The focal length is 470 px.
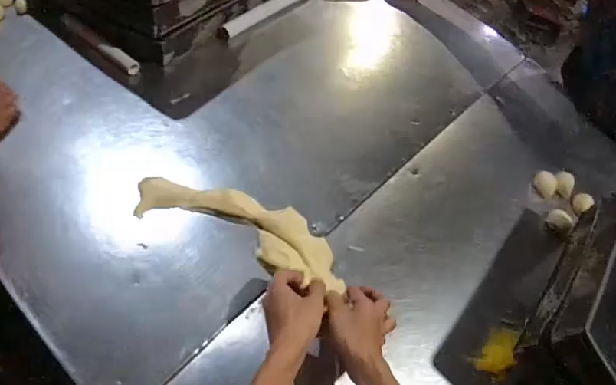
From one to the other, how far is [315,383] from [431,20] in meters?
0.905

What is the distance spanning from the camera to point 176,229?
660mm

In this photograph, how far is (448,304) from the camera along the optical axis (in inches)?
26.71

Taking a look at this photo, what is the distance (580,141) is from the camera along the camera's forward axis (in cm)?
93.6

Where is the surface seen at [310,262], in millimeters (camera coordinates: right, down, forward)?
(3, 97, 656)

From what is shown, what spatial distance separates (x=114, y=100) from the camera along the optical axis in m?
0.795

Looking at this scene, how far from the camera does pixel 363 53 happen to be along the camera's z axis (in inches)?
38.02

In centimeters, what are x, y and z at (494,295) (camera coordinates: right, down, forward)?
(30.0, 15.4, 70.2)

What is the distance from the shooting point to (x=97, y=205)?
66.3cm

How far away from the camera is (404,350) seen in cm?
62.7

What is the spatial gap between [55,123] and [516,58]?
1034 millimetres

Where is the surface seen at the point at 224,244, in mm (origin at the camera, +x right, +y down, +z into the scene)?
(-119, 74, 668)

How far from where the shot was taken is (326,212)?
0.733m

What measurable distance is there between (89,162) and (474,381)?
0.687m

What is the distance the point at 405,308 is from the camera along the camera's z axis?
661 millimetres
